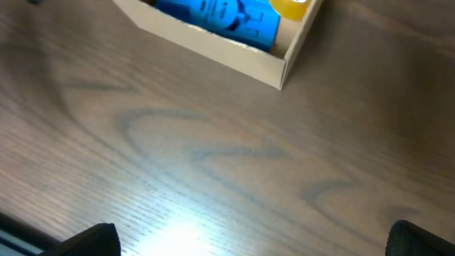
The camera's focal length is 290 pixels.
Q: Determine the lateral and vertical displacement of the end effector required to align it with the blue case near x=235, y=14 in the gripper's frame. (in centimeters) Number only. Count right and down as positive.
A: (-1.7, -6.3)
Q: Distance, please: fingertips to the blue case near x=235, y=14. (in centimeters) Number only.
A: 28.3
